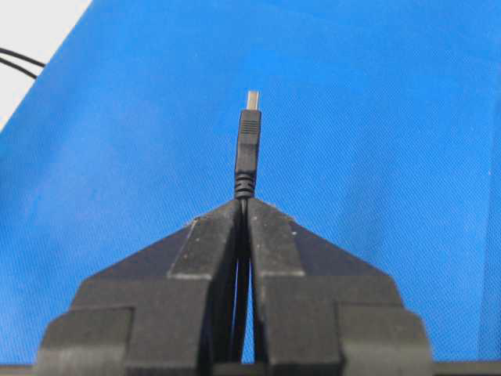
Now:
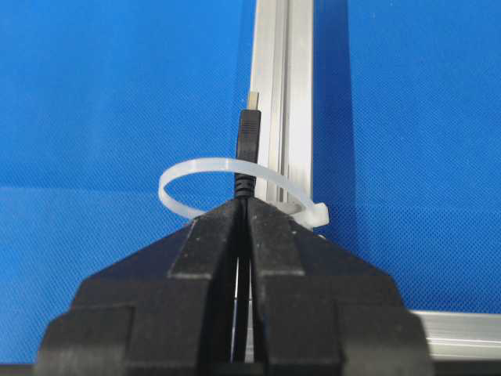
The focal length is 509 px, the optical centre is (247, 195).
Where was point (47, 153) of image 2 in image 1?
out of view
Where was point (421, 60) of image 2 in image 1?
out of view
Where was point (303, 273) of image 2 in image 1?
on the gripper
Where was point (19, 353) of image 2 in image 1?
out of view
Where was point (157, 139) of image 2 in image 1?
out of view
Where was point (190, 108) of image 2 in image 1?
out of view
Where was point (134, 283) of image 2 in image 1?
on the gripper
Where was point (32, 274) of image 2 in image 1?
out of view
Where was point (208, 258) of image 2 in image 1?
on the gripper
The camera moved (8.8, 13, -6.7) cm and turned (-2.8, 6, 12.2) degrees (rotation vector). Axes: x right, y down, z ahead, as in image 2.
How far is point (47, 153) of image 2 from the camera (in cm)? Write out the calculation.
Same point in image 1: out of view, so can't triangulate
Depth by eye: about 25.5 cm
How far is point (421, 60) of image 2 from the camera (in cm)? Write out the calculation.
Same point in image 1: out of view, so can't triangulate
Depth by eye: about 27.8 cm
